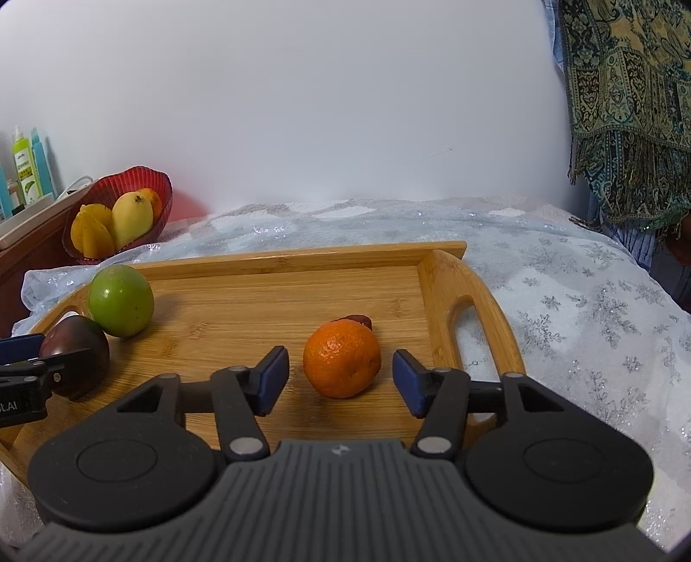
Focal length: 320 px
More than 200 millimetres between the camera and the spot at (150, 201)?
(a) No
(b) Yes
(b)
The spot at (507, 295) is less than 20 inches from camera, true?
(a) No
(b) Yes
(b)
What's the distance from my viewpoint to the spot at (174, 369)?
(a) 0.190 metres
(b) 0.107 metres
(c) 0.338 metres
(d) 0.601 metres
(a)
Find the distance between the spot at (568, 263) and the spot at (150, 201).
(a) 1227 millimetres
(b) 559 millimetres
(b)
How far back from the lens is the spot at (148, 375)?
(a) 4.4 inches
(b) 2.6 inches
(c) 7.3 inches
(c)
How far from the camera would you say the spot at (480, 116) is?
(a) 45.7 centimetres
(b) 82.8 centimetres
(a)
